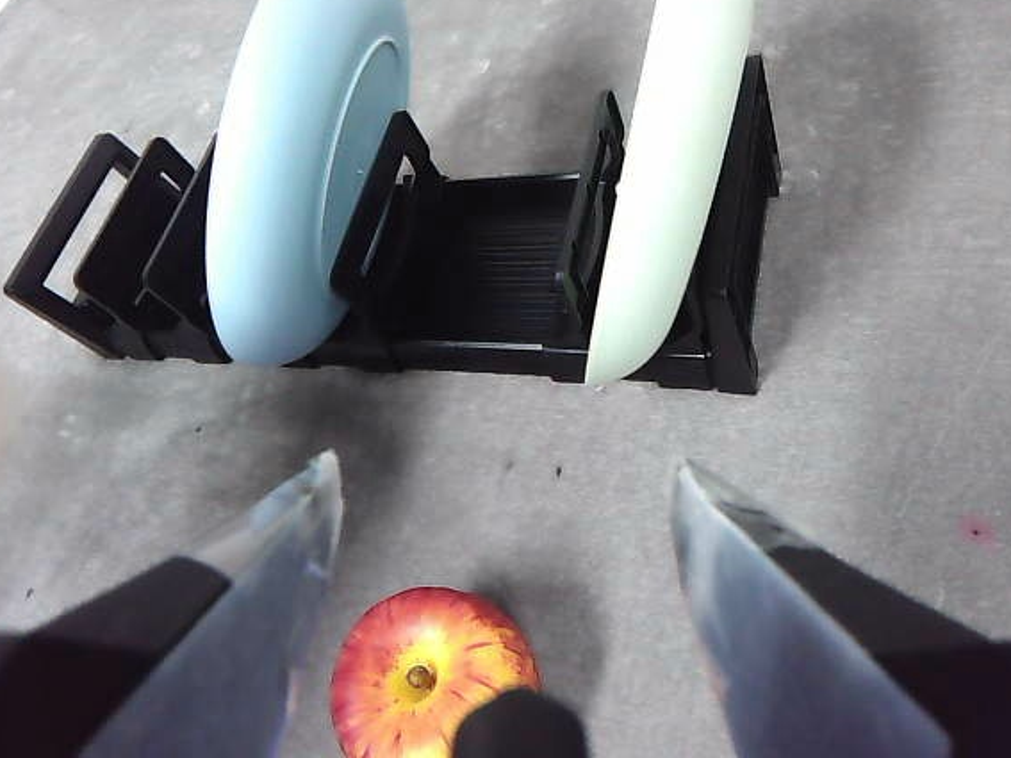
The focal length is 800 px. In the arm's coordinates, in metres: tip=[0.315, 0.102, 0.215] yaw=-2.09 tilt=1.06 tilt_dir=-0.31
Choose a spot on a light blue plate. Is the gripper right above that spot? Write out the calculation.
Light blue plate: pixel (320, 81)
Spot straight below the gripper: (693, 731)
Error right in the picture ~ -0.084 m
Error up in the picture ~ 0.188 m
Picture right, in the arm's axes = (cos(yaw), sin(yaw)) = (cos(-2.09), sin(-2.09)) = (-0.496, -0.868)
Picture up, in the arm's axes = (-sin(yaw), cos(yaw)) = (0.868, -0.496)
Move = error right * picture right + error up * picture up = -0.084 * (-0.496, -0.868) + 0.188 * (0.868, -0.496) = (0.205, -0.020) m
New position = tip + move = (0.315, 0.102) + (0.205, -0.020) = (0.520, 0.082) m
Length of the move = sqrt(0.205**2 + (-0.020)**2) = 0.206 m
Lined up (within 0.02 m)? 0.206 >= 0.02, so no
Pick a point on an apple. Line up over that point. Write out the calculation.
Apple: pixel (430, 655)
Spot straight below the gripper: (693, 731)
Error right in the picture ~ -0.078 m
Error up in the picture ~ 0.017 m
Picture right, in the arm's axes = (cos(yaw), sin(yaw)) = (cos(-2.09), sin(-2.09)) = (-0.496, -0.868)
Picture up, in the arm's axes = (-sin(yaw), cos(yaw)) = (0.868, -0.496)
Move = error right * picture right + error up * picture up = -0.078 * (-0.496, -0.868) + 0.017 * (0.868, -0.496) = (0.053, 0.059) m
New position = tip + move = (0.315, 0.102) + (0.053, 0.059) = (0.368, 0.161) m
Length of the move = sqrt(0.053**2 + 0.059**2) = 0.079 m
Already lined up (within 0.02 m)? 0.079 >= 0.02, so no
